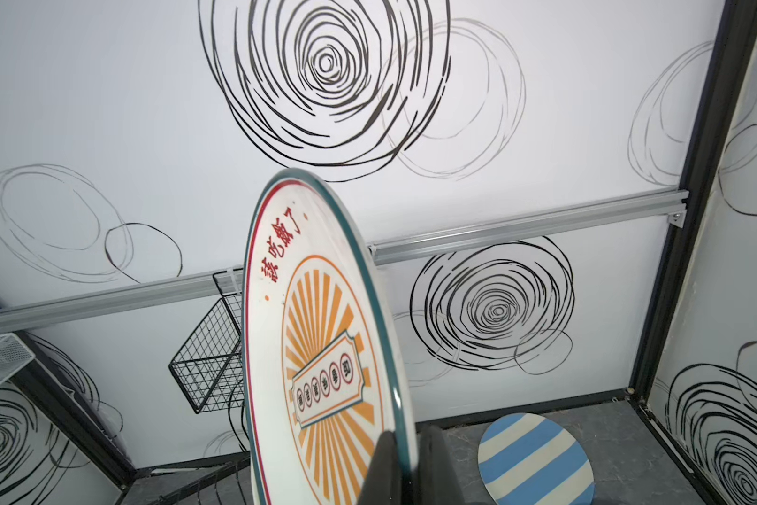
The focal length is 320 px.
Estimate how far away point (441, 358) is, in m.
0.682
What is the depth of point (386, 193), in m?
0.509
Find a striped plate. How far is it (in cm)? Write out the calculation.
Location: (532, 459)
Edge pixels: (496, 502), (573, 437)
Span in pixels = sqrt((573 - 496)**2 + (502 - 437)**2) = 101 px
True span ~ 19.8 cm
Depth = focal length * true span / span in pixels = 320 * 19.8 / 101 = 62.7 cm
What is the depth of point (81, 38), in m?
0.390
